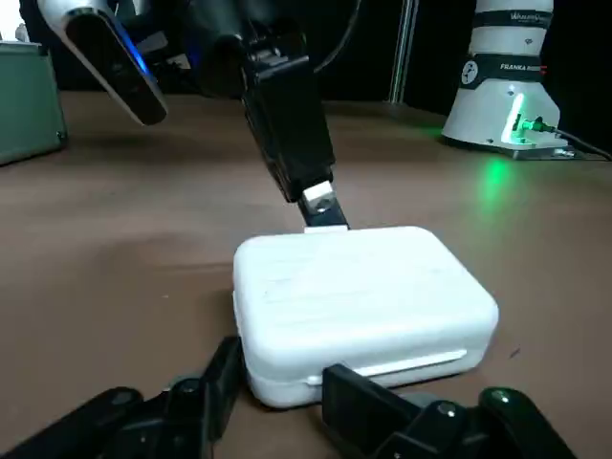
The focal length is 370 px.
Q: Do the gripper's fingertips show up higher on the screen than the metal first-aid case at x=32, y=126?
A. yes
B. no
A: B
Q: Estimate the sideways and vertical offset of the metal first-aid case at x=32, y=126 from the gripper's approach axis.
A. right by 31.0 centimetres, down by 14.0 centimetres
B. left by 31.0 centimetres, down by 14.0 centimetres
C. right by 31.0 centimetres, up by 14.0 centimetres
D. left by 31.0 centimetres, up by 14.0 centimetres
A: D
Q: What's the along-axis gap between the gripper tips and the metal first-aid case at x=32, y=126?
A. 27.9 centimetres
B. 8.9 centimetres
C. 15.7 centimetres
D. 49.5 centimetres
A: A
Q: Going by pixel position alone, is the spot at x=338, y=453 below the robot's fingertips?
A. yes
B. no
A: A
